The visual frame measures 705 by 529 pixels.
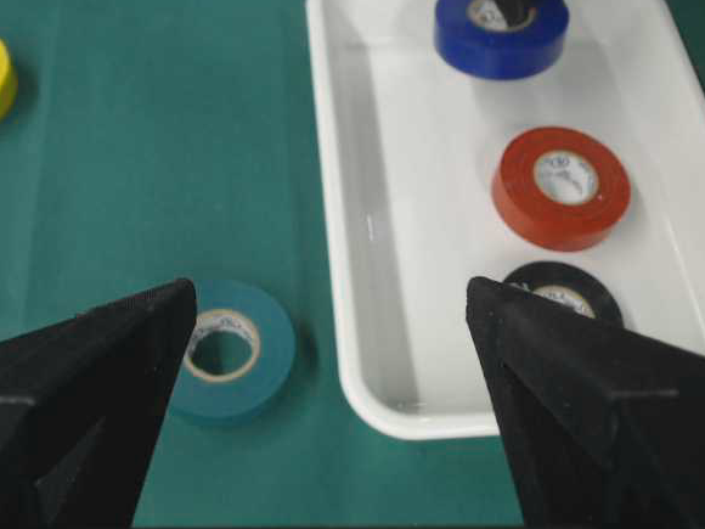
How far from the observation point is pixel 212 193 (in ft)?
1.406

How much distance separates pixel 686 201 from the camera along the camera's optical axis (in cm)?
44.4

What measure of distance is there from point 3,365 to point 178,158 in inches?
13.75

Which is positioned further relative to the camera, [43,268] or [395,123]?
[395,123]

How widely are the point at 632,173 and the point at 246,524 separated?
0.296 m

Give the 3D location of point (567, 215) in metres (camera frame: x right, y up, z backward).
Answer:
(0.114, 0.026, -0.422)

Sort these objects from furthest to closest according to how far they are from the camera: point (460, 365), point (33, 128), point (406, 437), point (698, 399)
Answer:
1. point (33, 128)
2. point (460, 365)
3. point (406, 437)
4. point (698, 399)

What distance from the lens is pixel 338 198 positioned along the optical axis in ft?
1.278

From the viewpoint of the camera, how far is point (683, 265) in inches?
17.13

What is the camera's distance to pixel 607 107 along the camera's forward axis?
49.0 centimetres

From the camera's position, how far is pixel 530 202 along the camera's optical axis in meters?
0.424

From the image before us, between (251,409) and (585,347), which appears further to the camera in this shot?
(251,409)

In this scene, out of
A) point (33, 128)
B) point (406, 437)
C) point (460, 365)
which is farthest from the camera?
point (33, 128)

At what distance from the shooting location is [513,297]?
0.446 ft

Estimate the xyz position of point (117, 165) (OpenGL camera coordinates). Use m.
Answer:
(-0.129, 0.054, -0.431)

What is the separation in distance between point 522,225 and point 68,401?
0.354 metres

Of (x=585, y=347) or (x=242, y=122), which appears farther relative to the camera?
(x=242, y=122)

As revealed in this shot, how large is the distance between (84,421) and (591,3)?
18.62 inches

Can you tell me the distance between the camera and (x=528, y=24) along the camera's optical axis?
15.42 inches

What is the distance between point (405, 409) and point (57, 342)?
0.927 ft

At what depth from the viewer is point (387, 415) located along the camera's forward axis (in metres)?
0.339

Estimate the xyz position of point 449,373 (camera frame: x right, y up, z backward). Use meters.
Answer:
(0.048, -0.054, -0.390)

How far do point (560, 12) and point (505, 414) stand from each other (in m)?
0.314
